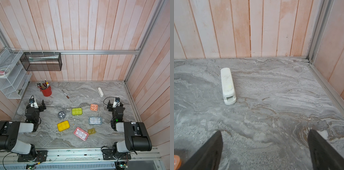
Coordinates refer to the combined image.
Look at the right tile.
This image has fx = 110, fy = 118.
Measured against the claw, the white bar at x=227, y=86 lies left.
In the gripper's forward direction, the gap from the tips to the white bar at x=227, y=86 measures 16.8 centimeters.
